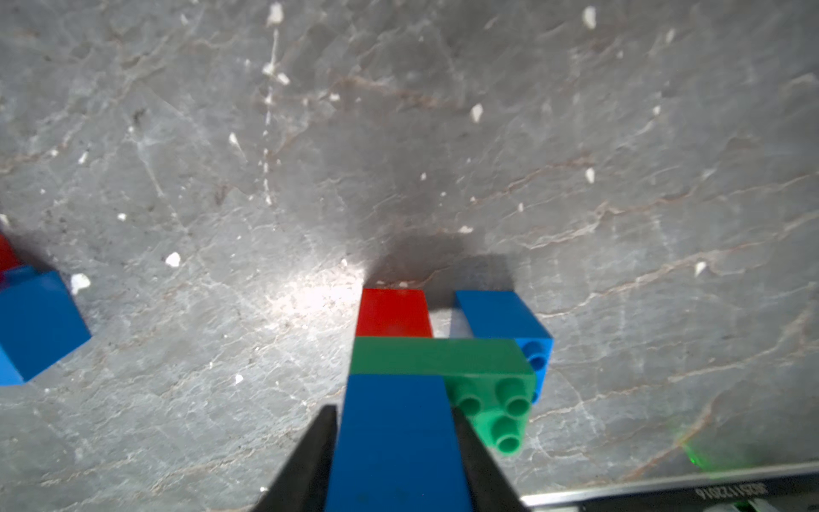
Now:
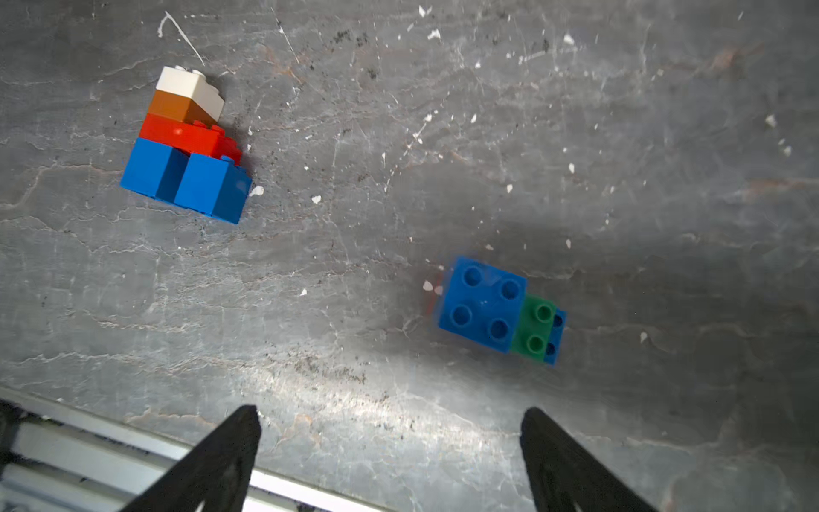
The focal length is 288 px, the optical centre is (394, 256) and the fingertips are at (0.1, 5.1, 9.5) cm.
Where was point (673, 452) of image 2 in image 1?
[720, 373]
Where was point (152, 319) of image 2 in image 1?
[90, 462]
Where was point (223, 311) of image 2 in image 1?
[160, 429]
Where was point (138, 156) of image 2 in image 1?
out of view
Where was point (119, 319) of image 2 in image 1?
[56, 475]
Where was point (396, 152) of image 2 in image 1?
[252, 122]
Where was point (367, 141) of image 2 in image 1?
[189, 121]
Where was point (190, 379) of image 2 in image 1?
[178, 490]
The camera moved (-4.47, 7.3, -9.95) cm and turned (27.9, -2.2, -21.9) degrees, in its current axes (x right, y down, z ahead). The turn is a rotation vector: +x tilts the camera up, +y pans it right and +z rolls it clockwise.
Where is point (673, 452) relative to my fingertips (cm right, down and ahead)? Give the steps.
In image 1: (720, 373)
Lens distortion: small
With the camera's turn undone = (720, 373) rotated by (-27.9, 2.2, 21.9) degrees = (831, 869)
Parallax in y = 869 - 452 = 417 px
Pixels from centre = 869 - 256 = 613 px
Depth = (focal length * move down - pixels from centre * move ahead) / parallax = (288 * 7.3 - 613 * (-9.95)) / 417 = (2102.4 - (-6099.35)) / 417 = 8201.75 / 417 = 19.7 cm
Right of the camera ≈ 19.2 cm
Down from the camera ≈ 12.5 cm
Offset = (right, down, depth) - fingertips = (19.2, 12.5, 19.7) - (0.1, 5.1, 9.5) = (19.1, 7.4, 10.2) cm
Between the fingers? no
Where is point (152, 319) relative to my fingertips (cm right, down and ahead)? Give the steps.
In image 1: (90, 462)
Lens distortion: small
With the camera's turn undone = (90, 462) rotated by (-27.9, 2.2, 21.9) degrees = (-142, 536)
Parallax in x = -142 - 152 = -294 px
Pixels from centre = -142 - 394 = -536 px
Depth = (focal length * move right - pixels from centre * move ahead) / parallax = (288 * (-4.47) - (-536) * (-9.95)) / (-294) = (-1287.36 - 5333.2) / (-294) = -6620.56 / (-294) = 22.5 cm
Right of the camera ≈ -19.0 cm
Down from the camera ≈ 4.6 cm
Offset = (right, down, depth) - fingertips = (-19.0, 4.6, 22.5) - (0.1, 5.1, 9.5) = (-19.1, -0.5, 13.0) cm
Between the fingers? no
